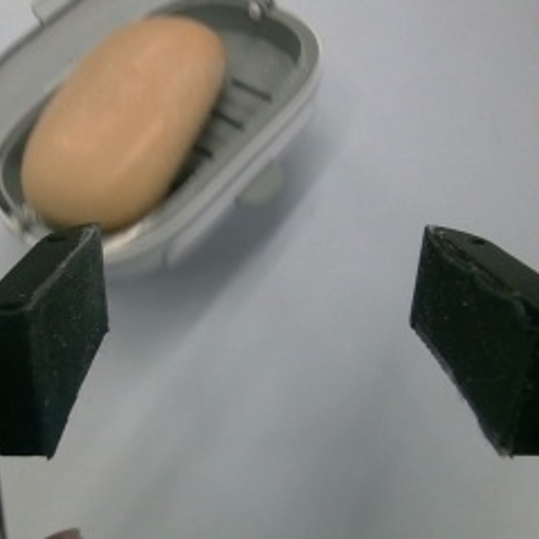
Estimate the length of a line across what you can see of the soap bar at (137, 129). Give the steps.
Physical span ≈ 4.8 cm
Opposite edges: (59, 88), (184, 155)
Span in the image = √((184 - 59)² + (155 - 88)²) = 142 px
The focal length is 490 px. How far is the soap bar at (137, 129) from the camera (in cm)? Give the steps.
Depth = focal length × physical span / span in the image = 490 × 4.8 / 142 = 16.6 cm
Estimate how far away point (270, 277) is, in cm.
20.0
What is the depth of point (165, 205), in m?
0.155
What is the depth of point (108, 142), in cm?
15.1
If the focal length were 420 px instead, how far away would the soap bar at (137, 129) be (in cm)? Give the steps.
Depth = focal length × physical span / span in the image = 420 × 4.8 / 142 = 14.2 cm
